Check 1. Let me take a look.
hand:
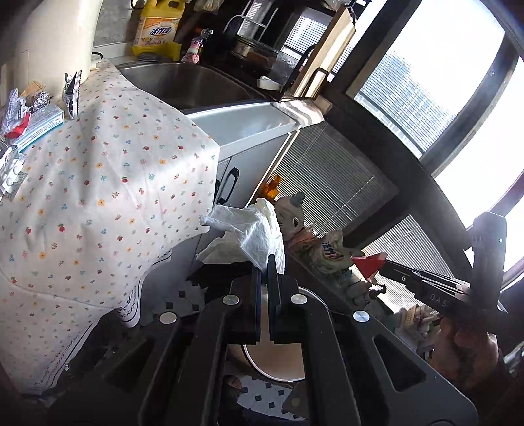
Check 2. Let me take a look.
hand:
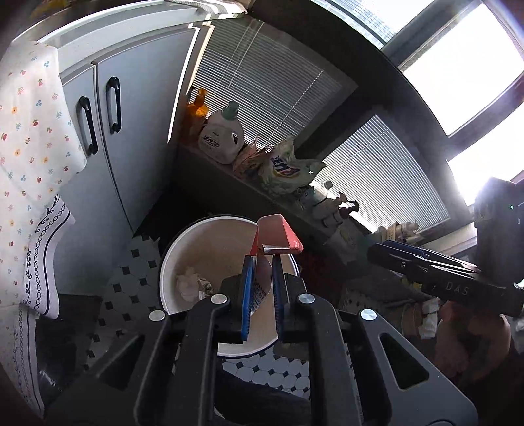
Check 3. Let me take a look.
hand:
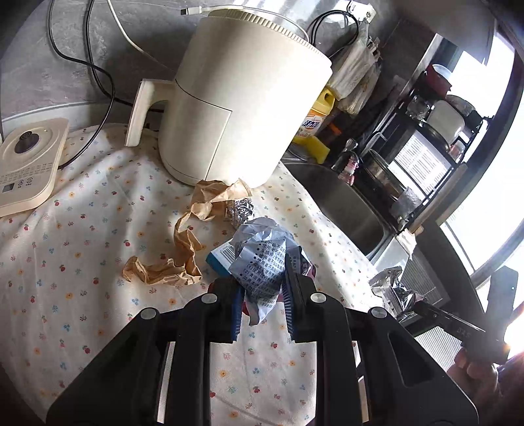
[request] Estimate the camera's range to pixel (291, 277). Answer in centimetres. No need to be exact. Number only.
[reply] 9
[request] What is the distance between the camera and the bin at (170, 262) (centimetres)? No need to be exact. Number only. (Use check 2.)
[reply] 28
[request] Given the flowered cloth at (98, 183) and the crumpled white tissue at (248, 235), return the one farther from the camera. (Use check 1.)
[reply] flowered cloth
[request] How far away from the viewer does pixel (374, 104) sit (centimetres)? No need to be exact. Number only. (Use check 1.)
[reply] 55
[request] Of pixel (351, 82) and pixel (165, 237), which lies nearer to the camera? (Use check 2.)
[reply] pixel (351, 82)
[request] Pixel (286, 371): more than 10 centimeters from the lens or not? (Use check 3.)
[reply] yes
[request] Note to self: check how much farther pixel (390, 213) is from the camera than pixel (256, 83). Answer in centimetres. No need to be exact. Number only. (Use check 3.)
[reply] 39
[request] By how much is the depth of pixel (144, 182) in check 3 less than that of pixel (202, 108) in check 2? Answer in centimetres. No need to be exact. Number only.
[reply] 38
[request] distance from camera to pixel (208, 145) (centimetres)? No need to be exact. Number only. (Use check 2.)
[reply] 72
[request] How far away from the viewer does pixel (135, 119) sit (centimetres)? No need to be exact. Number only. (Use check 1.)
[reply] 23
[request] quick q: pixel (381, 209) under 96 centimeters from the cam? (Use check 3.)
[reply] yes
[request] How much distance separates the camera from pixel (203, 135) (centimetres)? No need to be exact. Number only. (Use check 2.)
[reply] 69
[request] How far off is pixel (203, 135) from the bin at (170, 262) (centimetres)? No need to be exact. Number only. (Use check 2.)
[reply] 55
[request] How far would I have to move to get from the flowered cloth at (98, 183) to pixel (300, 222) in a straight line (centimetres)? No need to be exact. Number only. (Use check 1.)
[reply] 78
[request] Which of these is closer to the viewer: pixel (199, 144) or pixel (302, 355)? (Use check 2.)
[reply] pixel (199, 144)
